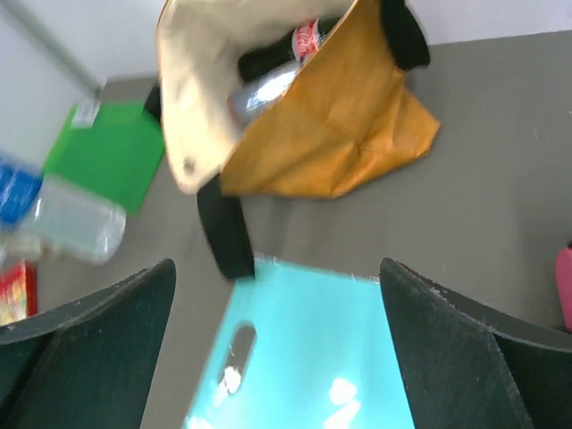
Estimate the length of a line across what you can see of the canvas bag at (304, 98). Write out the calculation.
Actual size ~ 33.6 cm
Endpoints: (162, 98), (415, 98)
Size in pixels = 415 - 162 = 253 px
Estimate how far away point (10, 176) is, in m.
0.326
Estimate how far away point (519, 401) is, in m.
0.064
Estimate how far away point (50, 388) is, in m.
0.069
